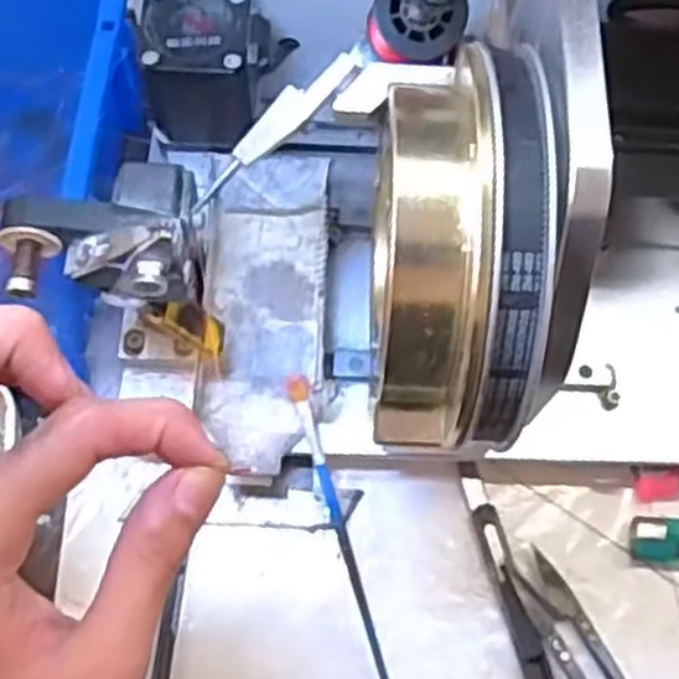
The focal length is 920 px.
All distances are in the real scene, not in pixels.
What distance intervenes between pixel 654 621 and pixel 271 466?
176 millimetres

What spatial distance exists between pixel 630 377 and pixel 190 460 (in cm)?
23.0

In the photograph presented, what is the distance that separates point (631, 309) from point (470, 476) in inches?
4.20

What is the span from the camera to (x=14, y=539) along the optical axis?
227 millimetres

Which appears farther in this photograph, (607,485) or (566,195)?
(607,485)

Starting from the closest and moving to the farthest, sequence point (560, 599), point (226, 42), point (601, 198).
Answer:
point (601, 198), point (226, 42), point (560, 599)

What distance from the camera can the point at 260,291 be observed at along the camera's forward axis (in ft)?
1.355

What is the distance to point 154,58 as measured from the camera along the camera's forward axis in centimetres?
34.8

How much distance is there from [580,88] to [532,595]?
0.233 m

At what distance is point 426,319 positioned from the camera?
244mm

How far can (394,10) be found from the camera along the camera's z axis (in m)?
0.261

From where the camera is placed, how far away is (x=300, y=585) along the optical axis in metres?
0.386

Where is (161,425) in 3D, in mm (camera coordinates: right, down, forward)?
(-46, 22, 244)

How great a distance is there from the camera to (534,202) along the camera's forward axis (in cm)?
22.8

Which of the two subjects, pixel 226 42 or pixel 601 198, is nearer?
pixel 601 198

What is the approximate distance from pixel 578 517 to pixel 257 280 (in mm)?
177

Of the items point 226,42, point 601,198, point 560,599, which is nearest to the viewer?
point 601,198

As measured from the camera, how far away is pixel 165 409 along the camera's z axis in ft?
0.806

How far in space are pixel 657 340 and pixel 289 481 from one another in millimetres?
178

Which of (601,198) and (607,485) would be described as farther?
(607,485)

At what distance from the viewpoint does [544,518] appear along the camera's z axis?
0.406 metres

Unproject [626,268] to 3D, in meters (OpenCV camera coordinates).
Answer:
(0.135, -0.033, 0.426)

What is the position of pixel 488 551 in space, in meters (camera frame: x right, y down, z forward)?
(0.064, 0.091, 0.394)
